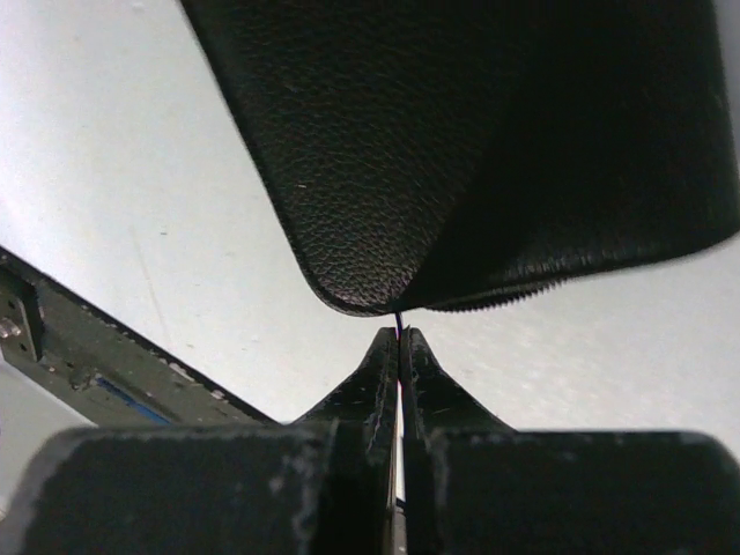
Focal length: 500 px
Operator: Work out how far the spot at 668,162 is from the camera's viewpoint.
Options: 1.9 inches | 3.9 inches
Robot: 3.9 inches
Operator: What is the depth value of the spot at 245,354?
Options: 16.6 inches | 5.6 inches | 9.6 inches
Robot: 9.6 inches
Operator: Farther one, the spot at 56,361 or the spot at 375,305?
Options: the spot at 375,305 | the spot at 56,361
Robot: the spot at 56,361
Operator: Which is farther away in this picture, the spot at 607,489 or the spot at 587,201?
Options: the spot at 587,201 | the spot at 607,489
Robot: the spot at 587,201
